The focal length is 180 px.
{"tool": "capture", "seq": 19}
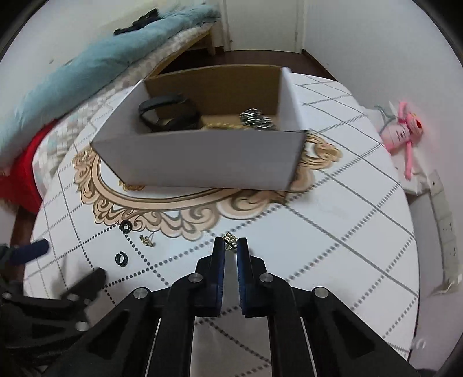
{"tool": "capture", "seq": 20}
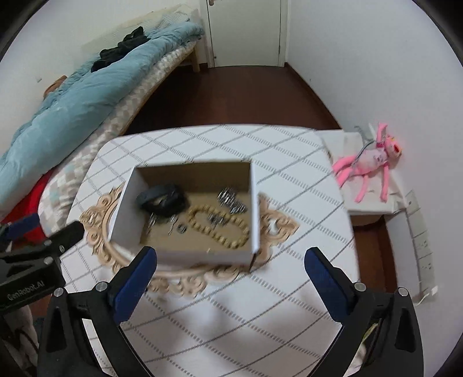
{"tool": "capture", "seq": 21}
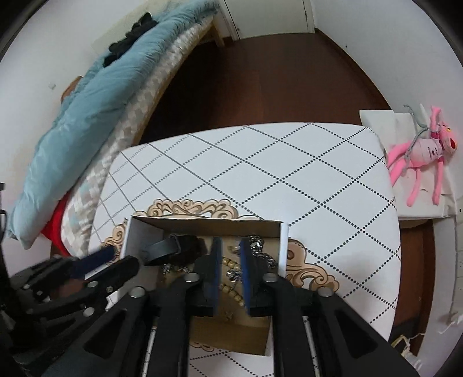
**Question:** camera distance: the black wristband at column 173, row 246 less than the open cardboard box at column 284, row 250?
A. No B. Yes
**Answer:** A. No

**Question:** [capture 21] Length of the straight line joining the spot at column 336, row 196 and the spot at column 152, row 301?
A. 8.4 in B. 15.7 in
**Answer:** A. 8.4 in

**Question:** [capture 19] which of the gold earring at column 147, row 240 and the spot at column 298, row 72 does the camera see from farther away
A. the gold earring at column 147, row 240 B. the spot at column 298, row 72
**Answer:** B. the spot at column 298, row 72

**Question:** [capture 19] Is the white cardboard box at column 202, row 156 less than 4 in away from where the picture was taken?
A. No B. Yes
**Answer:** A. No

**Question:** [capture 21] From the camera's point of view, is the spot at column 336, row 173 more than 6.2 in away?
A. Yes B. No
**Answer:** A. Yes

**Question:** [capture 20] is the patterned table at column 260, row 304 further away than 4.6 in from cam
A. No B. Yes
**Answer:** B. Yes

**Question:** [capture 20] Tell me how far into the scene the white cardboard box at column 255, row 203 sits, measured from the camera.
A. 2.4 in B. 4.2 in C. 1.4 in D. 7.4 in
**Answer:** D. 7.4 in

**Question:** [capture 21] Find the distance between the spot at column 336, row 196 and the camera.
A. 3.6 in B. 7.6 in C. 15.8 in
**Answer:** B. 7.6 in

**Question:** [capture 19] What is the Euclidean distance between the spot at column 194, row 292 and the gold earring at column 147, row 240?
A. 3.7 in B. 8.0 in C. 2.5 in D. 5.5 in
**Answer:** A. 3.7 in

